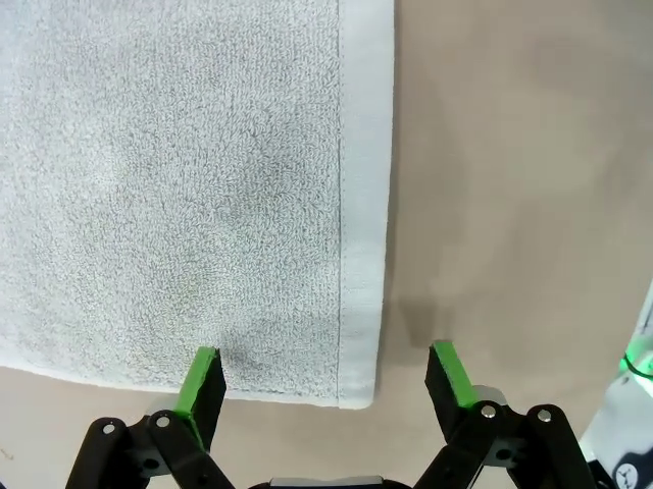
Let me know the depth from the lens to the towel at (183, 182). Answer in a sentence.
The distance between the lens and the towel at (183, 182) is 5.0 in.
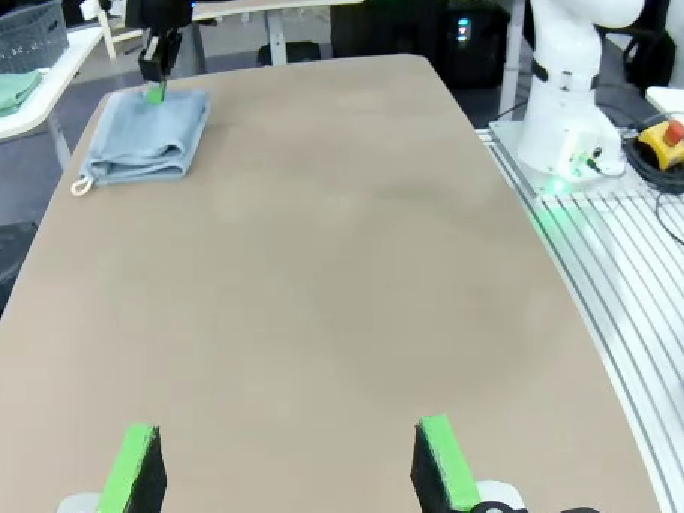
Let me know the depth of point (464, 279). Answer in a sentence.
The distance between the lens and point (464, 279) is 21.1 in.
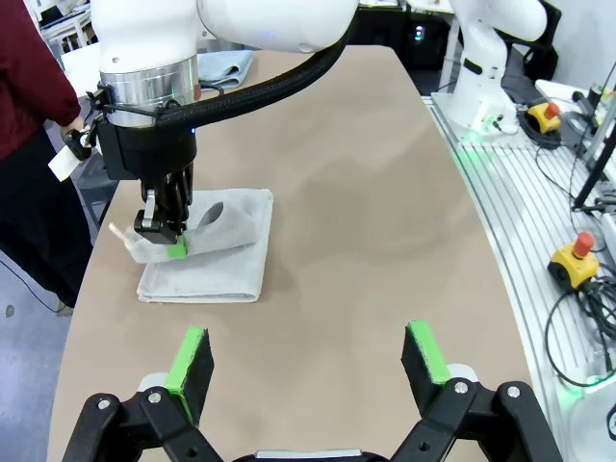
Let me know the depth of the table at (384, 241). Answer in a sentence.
The distance between the lens and the table at (384, 241) is 18.4 in.
